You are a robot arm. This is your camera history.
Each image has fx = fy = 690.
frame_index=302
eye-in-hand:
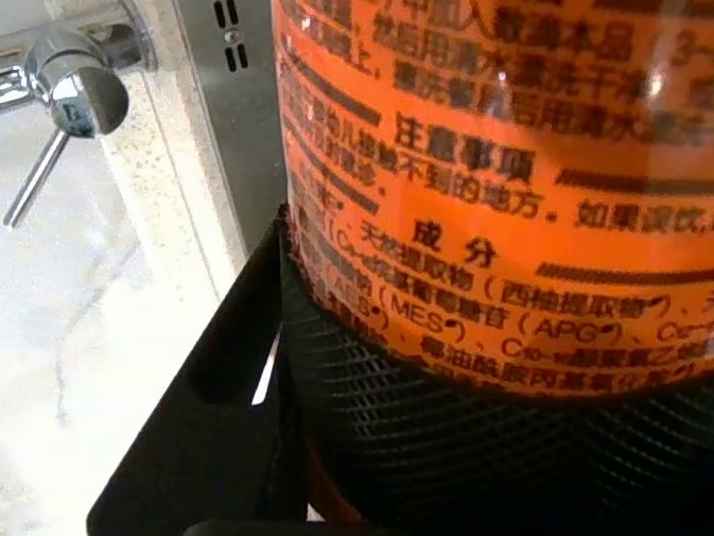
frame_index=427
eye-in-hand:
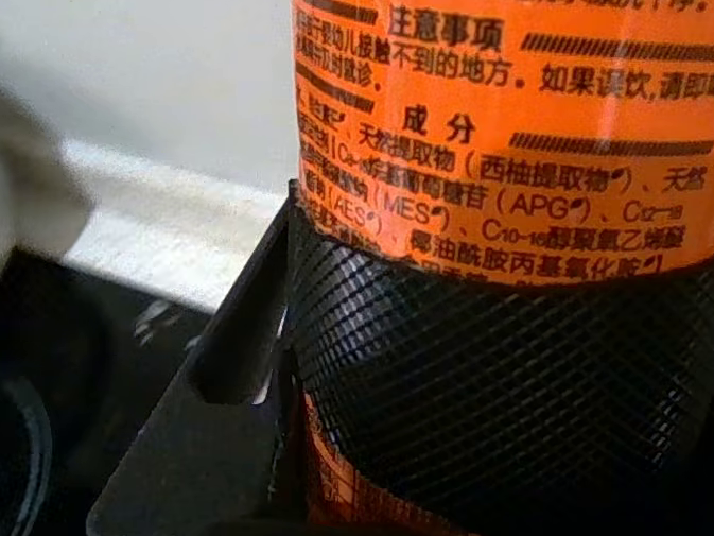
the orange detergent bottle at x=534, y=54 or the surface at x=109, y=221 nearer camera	the orange detergent bottle at x=534, y=54
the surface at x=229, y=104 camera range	0.41 meters
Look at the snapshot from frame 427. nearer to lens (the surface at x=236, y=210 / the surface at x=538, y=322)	the surface at x=538, y=322
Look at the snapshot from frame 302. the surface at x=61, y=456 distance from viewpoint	0.71 meters
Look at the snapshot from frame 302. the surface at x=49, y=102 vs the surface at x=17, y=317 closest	the surface at x=49, y=102
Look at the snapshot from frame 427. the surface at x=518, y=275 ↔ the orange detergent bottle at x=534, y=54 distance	0.02 meters
